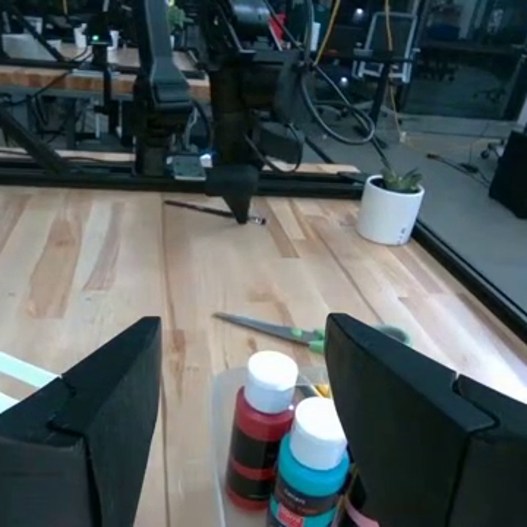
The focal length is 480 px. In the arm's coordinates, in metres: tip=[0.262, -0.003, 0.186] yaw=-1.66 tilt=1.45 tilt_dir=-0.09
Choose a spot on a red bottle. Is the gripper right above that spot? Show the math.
Red bottle: at (265, 426)
Where the gripper would land: below the image
Offset right in the image: about 0.023 m
Offset up in the image: about 0.090 m
Image right, in the arm's axes = (cos(yaw), sin(yaw)) = (cos(-1.66), sin(-1.66)) = (-0.089, -0.996)
Image up, in the arm's axes = (-sin(yaw), cos(yaw)) = (0.996, -0.089)
Move = offset right * image right + offset up * image up = 0.023 * (-0.089, -0.996) + 0.090 * (0.996, -0.089) = (0.088, -0.031) m
Target = tip + move = (0.262, -0.003) + (0.088, -0.031) = (0.350, -0.034) m
Distance to move = sqrt(0.088^2 + (-0.031)^2) = 0.093 m
Lined up (within 0.02 m)? 0.093 >= 0.02, so no
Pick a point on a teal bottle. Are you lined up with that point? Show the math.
Teal bottle: at (314, 454)
Where the gripper would land: below the image
Offset right in the image: about 0.043 m
Offset up in the image: about 0.069 m
Image right, in the arm's axes = (cos(yaw), sin(yaw)) = (cos(-1.66), sin(-1.66)) = (-0.089, -0.996)
Image up, in the arm's axes = (-sin(yaw), cos(yaw)) = (0.996, -0.089)
Move = offset right * image right + offset up * image up = 0.043 * (-0.089, -0.996) + 0.069 * (0.996, -0.089) = (0.065, -0.049) m
Target = tip + move = (0.262, -0.003) + (0.065, -0.049) = (0.327, -0.052) m
Distance to move = sqrt(0.065^2 + (-0.049)^2) = 0.081 m
Lined up (within 0.02 m)? 0.081 >= 0.02, so no
